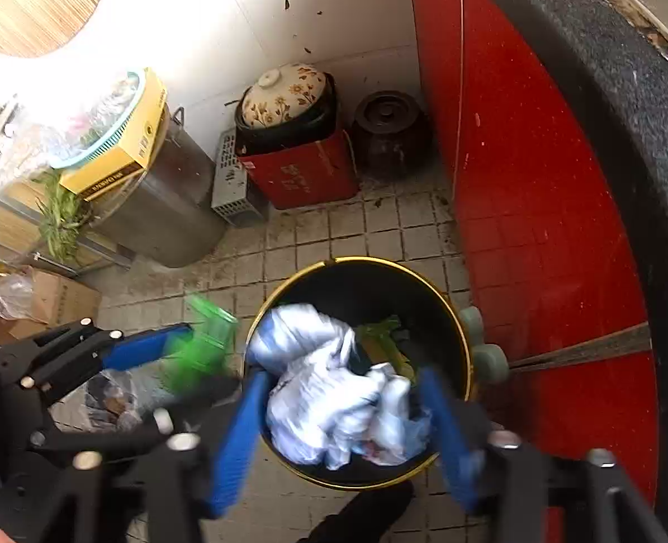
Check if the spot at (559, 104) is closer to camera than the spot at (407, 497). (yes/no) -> yes
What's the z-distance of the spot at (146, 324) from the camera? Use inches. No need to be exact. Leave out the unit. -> 41
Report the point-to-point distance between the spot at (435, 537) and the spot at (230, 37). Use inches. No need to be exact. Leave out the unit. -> 53
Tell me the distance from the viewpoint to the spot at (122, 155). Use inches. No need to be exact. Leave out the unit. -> 25
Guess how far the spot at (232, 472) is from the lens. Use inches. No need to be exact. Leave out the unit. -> 3
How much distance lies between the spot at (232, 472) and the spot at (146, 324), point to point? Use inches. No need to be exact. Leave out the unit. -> 45
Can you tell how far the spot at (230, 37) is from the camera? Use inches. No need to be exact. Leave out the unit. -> 27
